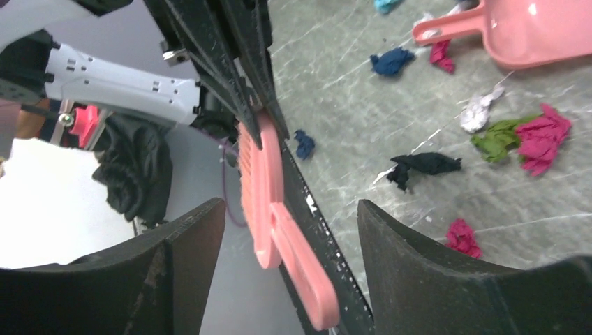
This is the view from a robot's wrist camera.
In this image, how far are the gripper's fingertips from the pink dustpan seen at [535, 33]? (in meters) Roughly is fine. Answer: 0.37
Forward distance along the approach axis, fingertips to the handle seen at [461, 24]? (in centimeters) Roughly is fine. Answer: 29
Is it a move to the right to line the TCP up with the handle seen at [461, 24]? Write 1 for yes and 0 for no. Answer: 1
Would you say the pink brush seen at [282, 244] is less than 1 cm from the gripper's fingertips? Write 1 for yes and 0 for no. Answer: 0
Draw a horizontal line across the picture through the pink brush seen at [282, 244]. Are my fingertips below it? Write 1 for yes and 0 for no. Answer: 0
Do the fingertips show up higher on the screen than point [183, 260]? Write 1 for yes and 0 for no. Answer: 1
